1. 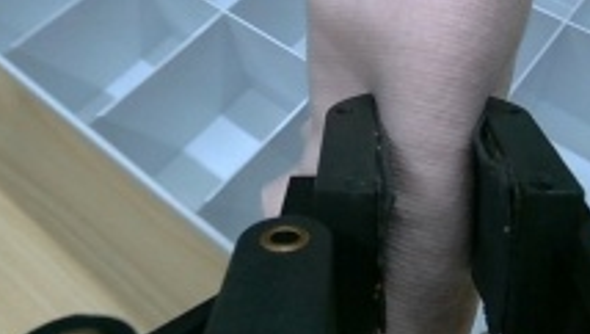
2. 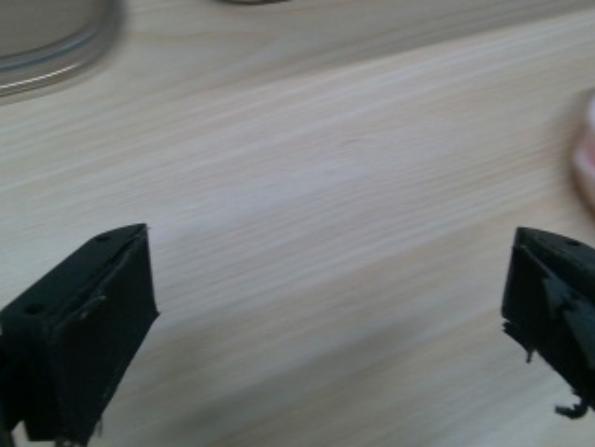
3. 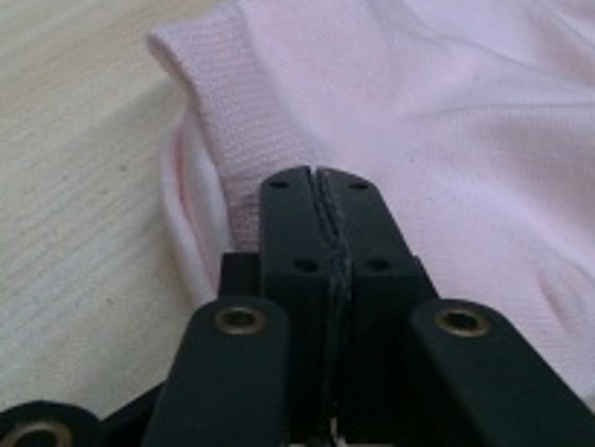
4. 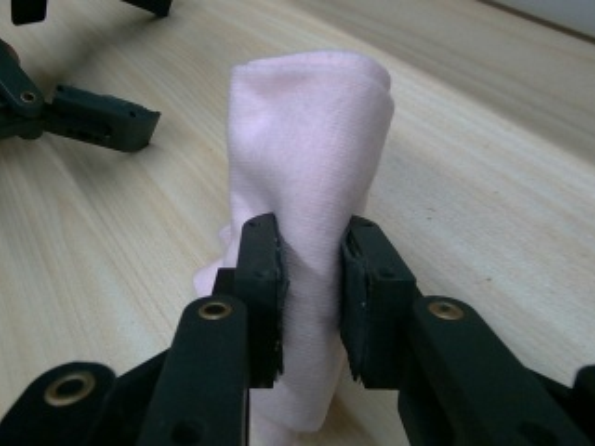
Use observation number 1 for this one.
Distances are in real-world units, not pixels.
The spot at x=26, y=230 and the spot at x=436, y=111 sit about 25 centimetres from each other.
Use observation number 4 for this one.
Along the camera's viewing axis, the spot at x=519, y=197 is 13 centimetres out.
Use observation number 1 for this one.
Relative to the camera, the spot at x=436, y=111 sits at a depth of 8 centimetres.
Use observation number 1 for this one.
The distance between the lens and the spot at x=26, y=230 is 29 centimetres.
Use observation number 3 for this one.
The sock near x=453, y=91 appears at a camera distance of 13 centimetres.
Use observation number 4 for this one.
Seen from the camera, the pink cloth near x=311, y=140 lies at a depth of 8 centimetres.
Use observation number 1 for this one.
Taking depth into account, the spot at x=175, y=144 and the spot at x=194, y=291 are 7 centimetres apart.
